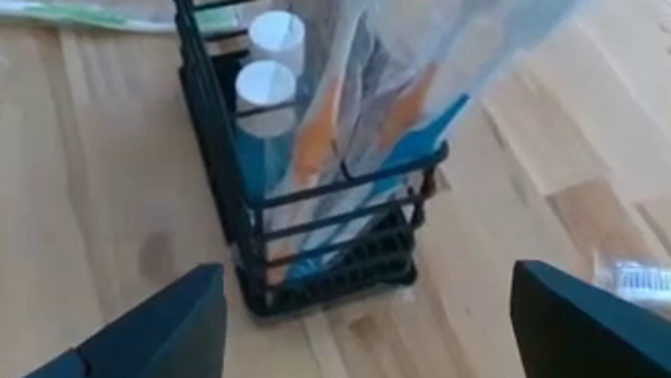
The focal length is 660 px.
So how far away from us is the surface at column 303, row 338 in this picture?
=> Around 29.5 cm.
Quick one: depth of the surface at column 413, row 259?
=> Close to 32.1 cm.
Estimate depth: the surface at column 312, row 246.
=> Somewhere near 25.1 cm.
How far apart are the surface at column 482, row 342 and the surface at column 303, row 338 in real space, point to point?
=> Close to 8.0 cm.
